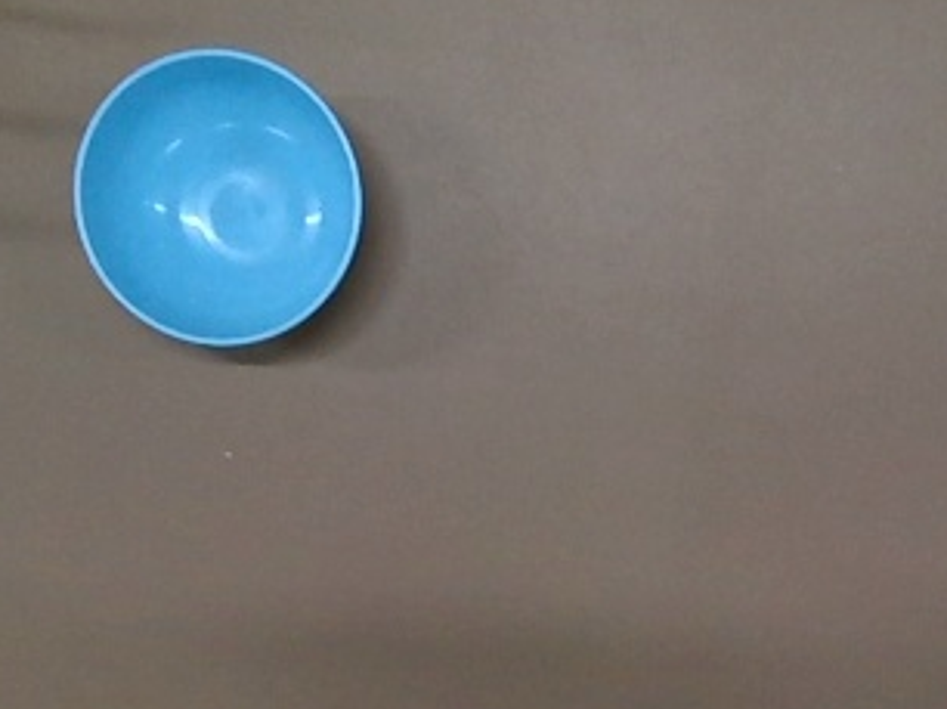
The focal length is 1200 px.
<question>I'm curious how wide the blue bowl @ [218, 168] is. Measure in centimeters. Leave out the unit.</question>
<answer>13.2</answer>
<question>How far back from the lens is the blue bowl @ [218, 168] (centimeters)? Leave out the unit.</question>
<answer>58.9</answer>
